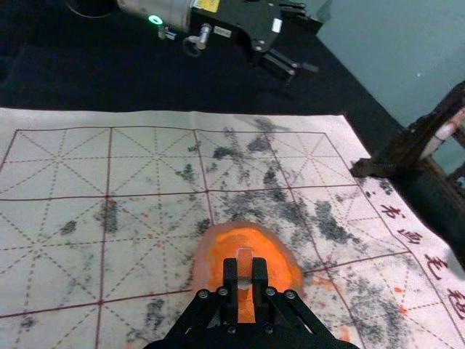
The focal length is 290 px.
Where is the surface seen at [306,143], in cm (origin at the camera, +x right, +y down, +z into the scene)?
(10.4, -4.3, 39.5)

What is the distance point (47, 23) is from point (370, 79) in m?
0.583

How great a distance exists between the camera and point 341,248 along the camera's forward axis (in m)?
0.289

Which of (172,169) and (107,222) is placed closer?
(107,222)

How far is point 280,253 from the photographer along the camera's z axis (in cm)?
25.3

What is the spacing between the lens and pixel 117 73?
16.36 inches

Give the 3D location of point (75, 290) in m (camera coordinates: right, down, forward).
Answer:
(-0.118, 0.088, 0.216)

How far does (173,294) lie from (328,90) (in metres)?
0.440

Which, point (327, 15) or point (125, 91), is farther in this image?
point (327, 15)

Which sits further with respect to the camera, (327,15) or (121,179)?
(327,15)

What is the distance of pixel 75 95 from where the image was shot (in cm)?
36.5

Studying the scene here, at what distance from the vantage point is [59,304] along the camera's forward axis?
0.208 meters

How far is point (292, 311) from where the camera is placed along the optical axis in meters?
0.122

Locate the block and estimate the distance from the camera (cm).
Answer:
(245, 264), 15.4 cm

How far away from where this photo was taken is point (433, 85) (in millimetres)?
430

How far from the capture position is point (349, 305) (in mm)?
245

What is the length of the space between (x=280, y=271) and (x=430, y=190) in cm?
26.6

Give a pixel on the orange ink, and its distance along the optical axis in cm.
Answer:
(275, 268), 24.5 cm

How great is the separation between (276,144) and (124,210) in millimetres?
211
